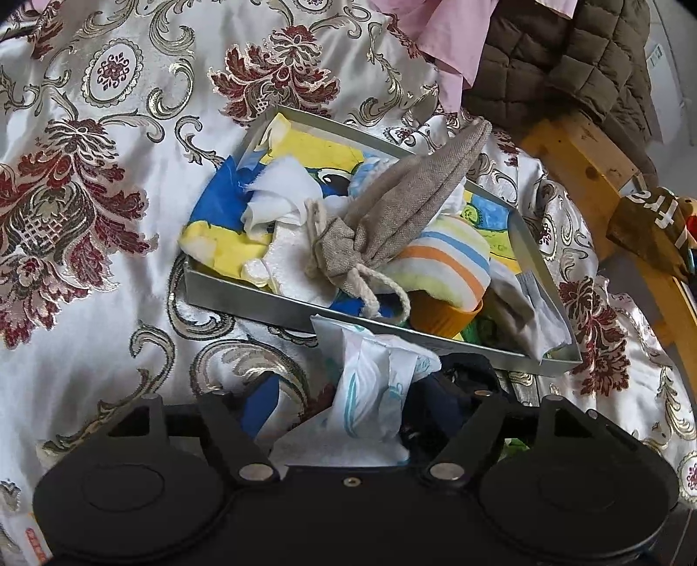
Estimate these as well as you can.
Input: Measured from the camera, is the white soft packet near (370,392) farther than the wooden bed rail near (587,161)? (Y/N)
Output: N
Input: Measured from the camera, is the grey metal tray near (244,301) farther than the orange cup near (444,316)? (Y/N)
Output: N
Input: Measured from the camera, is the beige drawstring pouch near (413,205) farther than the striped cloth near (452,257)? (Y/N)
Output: N
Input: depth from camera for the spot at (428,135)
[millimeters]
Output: 423 millimeters
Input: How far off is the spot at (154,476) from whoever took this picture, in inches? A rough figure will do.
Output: 2 inches
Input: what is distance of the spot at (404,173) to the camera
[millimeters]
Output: 192 millimeters
